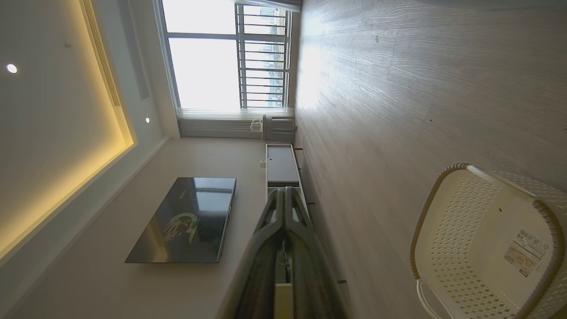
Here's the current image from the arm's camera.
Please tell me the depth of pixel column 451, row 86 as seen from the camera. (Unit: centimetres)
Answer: 57.5cm.
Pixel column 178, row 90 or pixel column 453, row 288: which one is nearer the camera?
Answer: Pixel column 453, row 288.
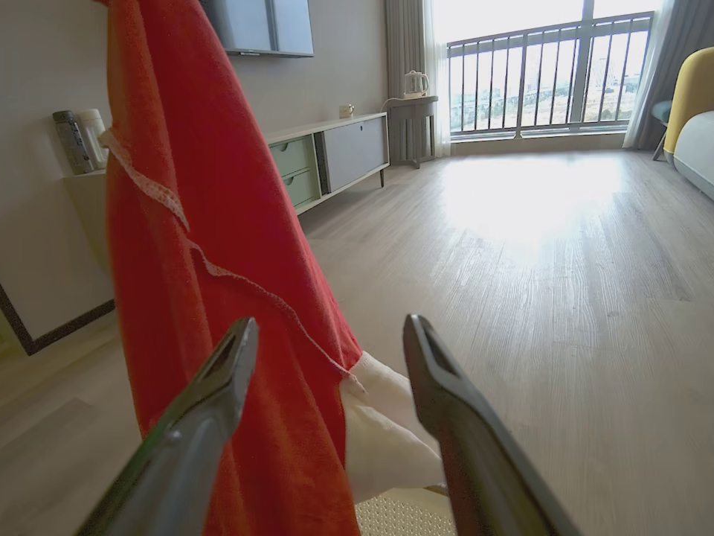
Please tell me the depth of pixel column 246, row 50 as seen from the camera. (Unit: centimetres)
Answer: 164.6cm.
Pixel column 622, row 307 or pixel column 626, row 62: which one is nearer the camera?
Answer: Pixel column 622, row 307.
